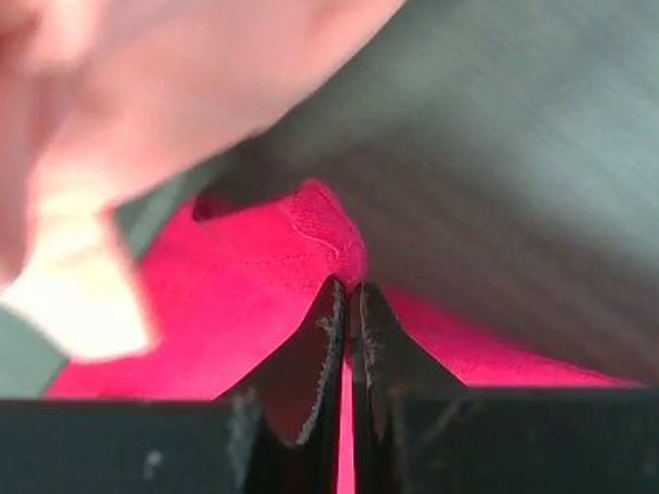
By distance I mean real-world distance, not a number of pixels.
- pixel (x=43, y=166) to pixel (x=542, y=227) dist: 6 inches
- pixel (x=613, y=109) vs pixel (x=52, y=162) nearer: Pixel (x=52, y=162)
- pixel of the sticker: No sticker in this image
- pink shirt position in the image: (x=86, y=17)
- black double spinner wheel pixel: No black double spinner wheel visible
